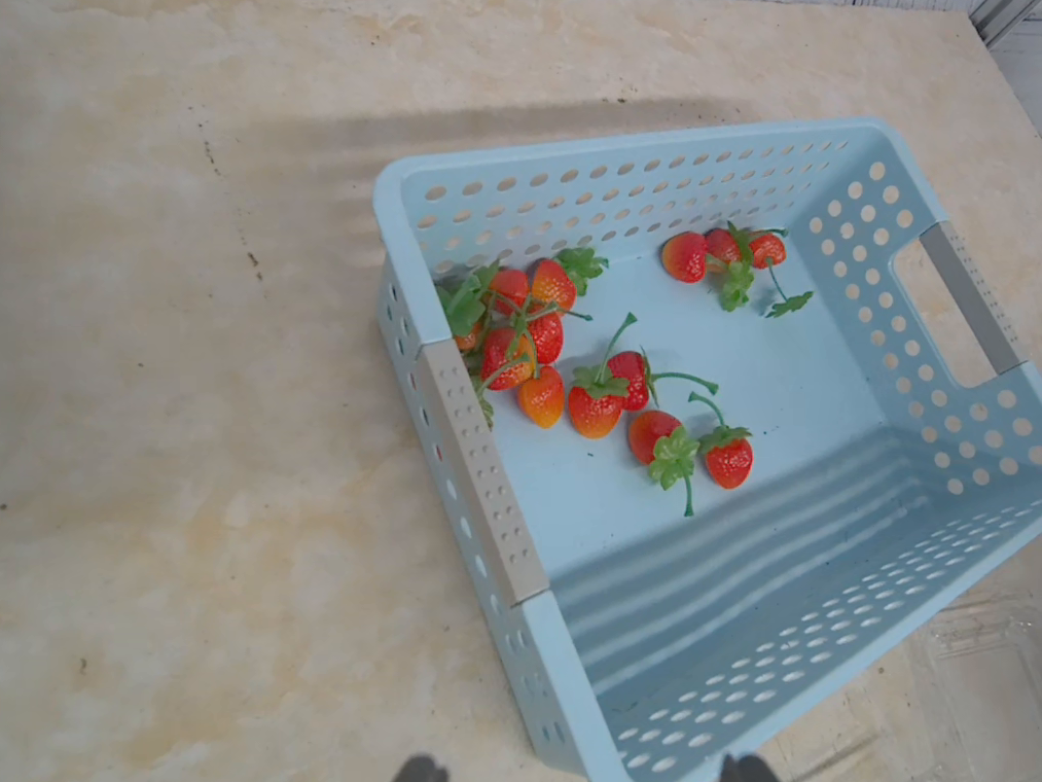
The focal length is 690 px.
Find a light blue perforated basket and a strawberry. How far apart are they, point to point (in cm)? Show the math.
Light blue perforated basket: at (676, 631), depth ≈ 29.7 cm
Strawberry: at (538, 395), depth ≈ 29.9 cm
Gap across the image ≈ 11.1 cm
Depth gap = 29.9 − 29.7 = 0.2 cm
Straight-line distance = √(gap across the image² + depth gap²) = √(11.1² + 0.2²) = 11.1 cm
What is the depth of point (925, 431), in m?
0.39
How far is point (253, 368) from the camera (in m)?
0.27
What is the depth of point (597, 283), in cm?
35.2
